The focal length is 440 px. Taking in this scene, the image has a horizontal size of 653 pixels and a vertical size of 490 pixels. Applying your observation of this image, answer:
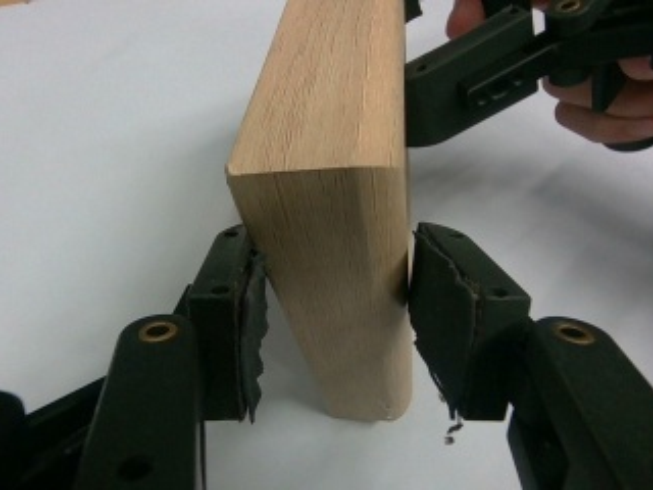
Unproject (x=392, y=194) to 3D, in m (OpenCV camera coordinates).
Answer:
(0.011, -0.008, 0.073)

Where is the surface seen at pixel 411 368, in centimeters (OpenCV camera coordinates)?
(2.8, 4.2, 15.1)

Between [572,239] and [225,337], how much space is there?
23.6 centimetres

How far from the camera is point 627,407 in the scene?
0.176ft

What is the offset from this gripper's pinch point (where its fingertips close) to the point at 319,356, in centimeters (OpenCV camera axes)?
(-0.4, 2.1, 0.2)

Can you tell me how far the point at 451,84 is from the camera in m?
0.146

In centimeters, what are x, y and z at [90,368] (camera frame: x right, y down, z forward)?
(-8.6, 4.5, 15.6)

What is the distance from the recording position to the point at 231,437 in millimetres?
153

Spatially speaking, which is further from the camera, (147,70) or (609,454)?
(147,70)

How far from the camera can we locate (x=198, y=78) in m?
0.267

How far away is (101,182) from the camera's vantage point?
205 mm

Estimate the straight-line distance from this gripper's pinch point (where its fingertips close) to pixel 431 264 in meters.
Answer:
0.036

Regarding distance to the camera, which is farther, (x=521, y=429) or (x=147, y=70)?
(x=147, y=70)

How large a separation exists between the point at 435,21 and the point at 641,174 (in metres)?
0.200

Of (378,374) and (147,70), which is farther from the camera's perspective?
(147,70)

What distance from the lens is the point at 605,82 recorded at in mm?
168

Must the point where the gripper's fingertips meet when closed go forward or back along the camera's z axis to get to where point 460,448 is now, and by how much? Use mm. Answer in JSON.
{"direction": "forward", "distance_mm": 56}

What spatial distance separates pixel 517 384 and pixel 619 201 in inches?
10.50

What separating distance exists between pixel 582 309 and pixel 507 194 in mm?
75

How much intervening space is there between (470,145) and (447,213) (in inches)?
2.60

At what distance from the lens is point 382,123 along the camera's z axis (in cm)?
7.5

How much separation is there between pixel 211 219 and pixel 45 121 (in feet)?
0.349

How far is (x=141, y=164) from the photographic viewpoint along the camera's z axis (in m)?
0.218

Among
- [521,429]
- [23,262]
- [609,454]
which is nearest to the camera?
[609,454]

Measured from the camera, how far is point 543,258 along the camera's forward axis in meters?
0.239

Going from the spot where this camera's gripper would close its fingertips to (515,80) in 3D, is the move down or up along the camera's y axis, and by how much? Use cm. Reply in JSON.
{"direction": "up", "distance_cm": 6.2}

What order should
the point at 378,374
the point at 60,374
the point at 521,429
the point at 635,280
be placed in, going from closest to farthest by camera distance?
the point at 521,429 < the point at 378,374 < the point at 60,374 < the point at 635,280
